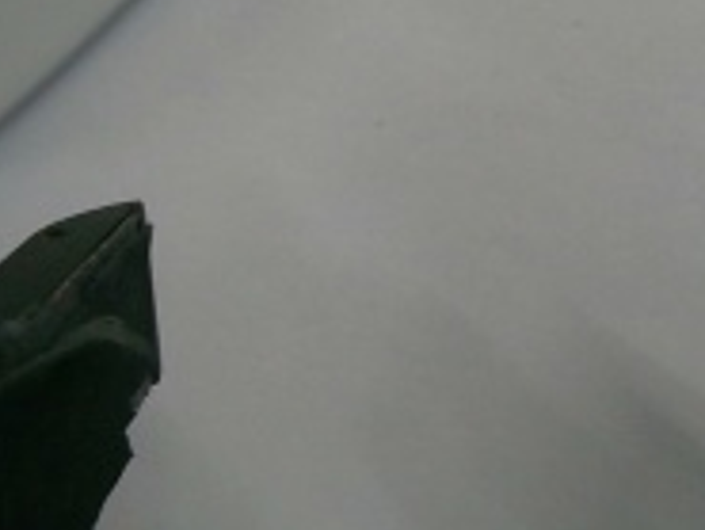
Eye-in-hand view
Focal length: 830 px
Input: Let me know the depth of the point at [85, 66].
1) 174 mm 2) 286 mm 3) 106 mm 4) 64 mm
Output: 1) 174 mm
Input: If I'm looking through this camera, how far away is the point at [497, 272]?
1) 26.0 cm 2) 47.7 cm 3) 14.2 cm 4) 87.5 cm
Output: 3) 14.2 cm
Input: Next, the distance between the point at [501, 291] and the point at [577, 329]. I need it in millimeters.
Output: 14 mm
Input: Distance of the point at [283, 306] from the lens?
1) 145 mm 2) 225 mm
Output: 1) 145 mm
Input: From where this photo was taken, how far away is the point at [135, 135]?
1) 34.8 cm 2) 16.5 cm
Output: 2) 16.5 cm
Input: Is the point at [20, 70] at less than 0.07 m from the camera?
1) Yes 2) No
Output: 2) No
